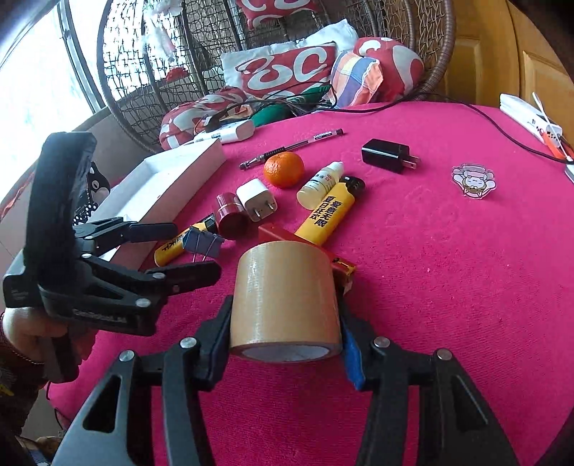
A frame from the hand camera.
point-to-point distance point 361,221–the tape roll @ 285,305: 106 millimeters.
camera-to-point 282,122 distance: 371 millimeters.
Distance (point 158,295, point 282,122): 371 millimeters.
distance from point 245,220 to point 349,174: 110 millimeters.
